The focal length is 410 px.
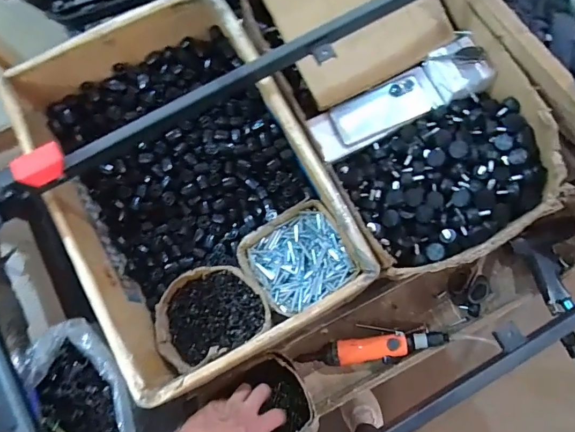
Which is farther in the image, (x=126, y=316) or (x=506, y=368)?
(x=126, y=316)

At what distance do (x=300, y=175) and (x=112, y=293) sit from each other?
325 mm

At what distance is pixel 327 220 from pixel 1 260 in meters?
0.476

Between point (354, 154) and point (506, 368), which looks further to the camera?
point (354, 154)

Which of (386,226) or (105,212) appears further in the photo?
(105,212)

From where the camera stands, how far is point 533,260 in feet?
2.230

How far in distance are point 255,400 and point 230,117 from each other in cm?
44.3

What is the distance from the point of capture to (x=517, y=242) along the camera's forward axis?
0.699 metres

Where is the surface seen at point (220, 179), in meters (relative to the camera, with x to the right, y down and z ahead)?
(-0.110, -0.060, 0.699)

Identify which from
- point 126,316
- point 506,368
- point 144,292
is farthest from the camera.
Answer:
point 144,292

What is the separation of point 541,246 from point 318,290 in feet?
1.337

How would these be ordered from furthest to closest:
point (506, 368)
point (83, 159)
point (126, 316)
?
1. point (126, 316)
2. point (83, 159)
3. point (506, 368)

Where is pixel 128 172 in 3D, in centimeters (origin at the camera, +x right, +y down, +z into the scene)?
(-25.5, -6.9, 69.6)

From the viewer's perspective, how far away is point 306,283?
2.107 feet

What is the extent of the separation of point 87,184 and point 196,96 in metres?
0.267

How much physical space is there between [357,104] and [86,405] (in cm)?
58.8

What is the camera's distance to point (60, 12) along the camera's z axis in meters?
1.233

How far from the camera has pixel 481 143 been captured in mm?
647

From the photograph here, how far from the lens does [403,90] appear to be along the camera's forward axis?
2.253 feet

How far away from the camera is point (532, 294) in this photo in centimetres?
67.0

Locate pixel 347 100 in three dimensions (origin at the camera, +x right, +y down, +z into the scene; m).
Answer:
(0.102, -0.193, 0.693)

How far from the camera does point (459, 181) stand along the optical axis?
24.69 inches

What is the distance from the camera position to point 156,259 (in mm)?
700
